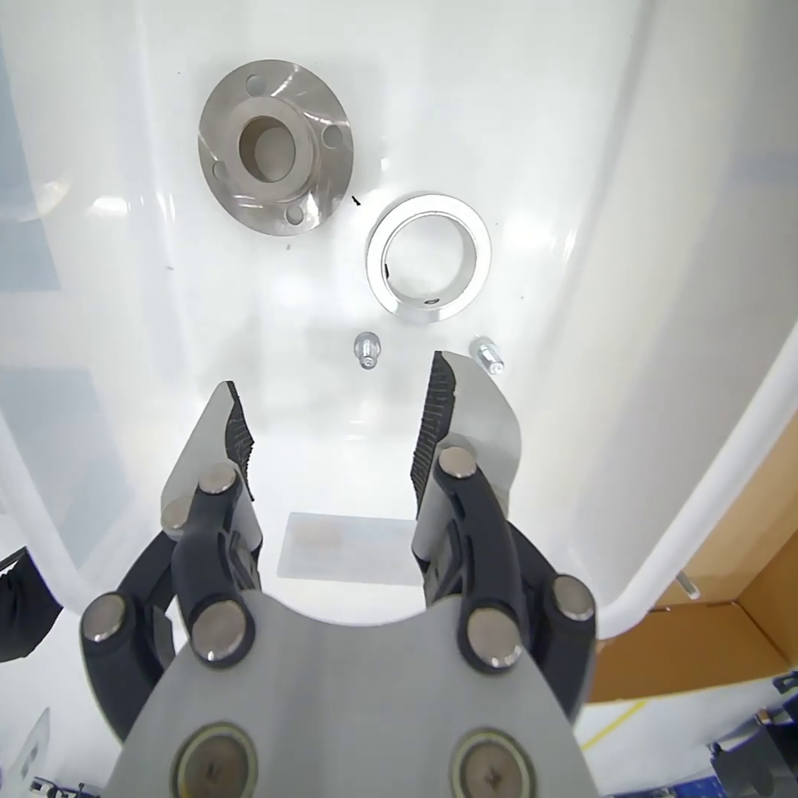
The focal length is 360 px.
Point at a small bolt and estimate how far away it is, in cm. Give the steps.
Position in the image: (367, 347)
Edges: (367, 332), (367, 369)
Span in the image = 369 - 332 = 37 px
Physical span ≈ 1.8 cm
Depth = focal length · physical span / span in the image = 360 · 1.8 / 37 = 17.5 cm
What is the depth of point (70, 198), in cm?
14.3
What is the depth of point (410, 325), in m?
0.17
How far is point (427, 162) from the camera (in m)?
0.14
